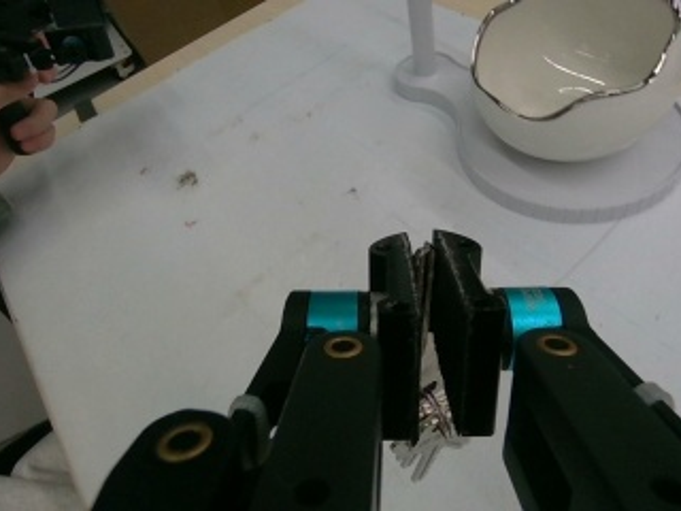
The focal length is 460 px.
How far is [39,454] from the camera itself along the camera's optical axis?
399 mm

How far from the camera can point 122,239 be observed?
398 millimetres

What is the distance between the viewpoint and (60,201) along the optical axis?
17.60 inches

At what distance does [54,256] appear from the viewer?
1.322ft

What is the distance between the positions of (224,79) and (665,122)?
42.3 centimetres

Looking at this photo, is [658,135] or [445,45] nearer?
[658,135]

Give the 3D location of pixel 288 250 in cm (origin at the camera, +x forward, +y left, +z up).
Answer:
(35.1, 3.8, 0.4)

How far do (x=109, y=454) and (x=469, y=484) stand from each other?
0.21m

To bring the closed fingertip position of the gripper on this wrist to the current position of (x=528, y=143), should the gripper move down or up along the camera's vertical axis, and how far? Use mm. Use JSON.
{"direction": "up", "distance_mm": 80}

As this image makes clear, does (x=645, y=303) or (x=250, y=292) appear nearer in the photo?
(x=645, y=303)

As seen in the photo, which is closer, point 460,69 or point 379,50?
point 460,69

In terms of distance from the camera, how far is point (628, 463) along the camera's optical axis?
47 millimetres

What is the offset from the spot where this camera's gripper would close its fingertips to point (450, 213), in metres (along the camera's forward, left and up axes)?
(0.226, -0.065, 0.037)

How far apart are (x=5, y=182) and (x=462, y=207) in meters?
0.45

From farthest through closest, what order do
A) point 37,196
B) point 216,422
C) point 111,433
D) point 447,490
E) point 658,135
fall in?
point 37,196 → point 658,135 → point 111,433 → point 447,490 → point 216,422

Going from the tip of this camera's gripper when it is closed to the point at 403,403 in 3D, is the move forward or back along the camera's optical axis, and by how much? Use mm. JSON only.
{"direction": "back", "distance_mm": 29}

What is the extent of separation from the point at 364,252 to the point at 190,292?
132 millimetres

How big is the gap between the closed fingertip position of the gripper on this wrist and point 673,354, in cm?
22.4

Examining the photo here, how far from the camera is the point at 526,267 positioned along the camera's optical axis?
0.30m

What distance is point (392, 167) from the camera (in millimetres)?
379

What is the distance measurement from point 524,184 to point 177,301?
0.868 feet

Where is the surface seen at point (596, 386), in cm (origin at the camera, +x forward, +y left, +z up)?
(5.9, -3.4, -1.7)

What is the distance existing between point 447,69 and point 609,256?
226mm

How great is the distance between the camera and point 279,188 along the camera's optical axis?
15.47 inches

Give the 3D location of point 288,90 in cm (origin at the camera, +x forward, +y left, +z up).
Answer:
(47.5, 5.2, 16.8)

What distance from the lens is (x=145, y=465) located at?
0.173ft

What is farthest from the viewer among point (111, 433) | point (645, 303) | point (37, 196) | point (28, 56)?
point (37, 196)
